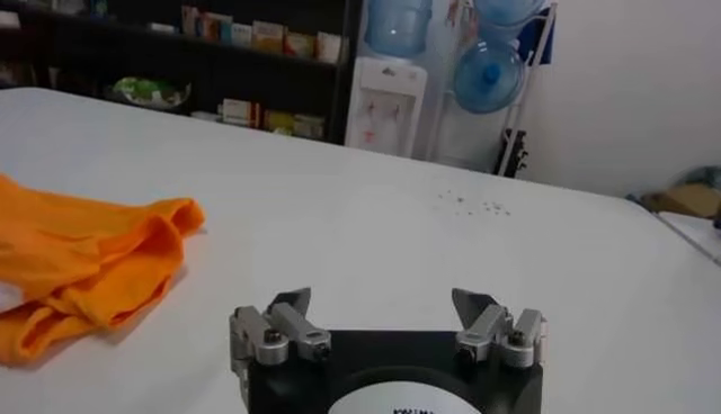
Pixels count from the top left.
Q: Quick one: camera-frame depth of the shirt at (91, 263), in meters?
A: It's about 0.276 m away.
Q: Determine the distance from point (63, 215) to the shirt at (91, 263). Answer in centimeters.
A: That's roughly 11.6 cm.
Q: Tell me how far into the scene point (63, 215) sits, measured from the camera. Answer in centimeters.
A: I'd say 35.0 cm.
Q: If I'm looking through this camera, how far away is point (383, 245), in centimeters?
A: Around 41.6 cm.
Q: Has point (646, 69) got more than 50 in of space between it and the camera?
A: yes
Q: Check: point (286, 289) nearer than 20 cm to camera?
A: no
